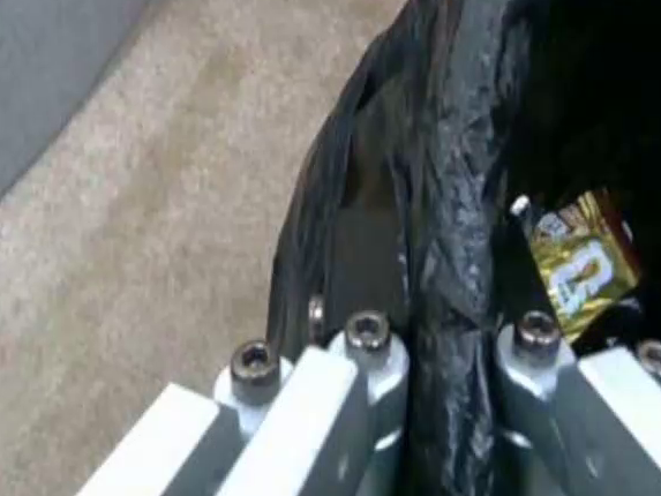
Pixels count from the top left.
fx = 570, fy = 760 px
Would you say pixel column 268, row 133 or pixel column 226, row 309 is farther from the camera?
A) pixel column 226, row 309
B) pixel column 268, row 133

B

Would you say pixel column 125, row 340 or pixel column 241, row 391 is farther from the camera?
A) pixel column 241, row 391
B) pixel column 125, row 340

B

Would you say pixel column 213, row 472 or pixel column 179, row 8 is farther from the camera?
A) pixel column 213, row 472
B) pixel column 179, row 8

B

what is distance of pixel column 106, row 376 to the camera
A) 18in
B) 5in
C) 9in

A

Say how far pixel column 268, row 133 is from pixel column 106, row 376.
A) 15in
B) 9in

B

